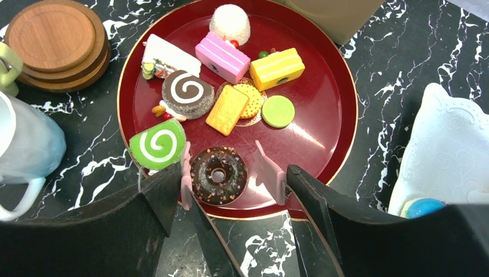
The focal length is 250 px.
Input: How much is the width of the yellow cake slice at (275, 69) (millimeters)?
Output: 39
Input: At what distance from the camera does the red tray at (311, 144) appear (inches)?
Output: 13.1
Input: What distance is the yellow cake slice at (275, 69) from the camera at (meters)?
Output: 0.321
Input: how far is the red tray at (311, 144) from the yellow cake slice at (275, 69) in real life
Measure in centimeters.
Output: 10.9
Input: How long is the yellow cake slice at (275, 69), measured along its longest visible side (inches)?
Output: 2.7
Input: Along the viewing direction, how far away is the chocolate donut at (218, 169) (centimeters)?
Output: 28.5
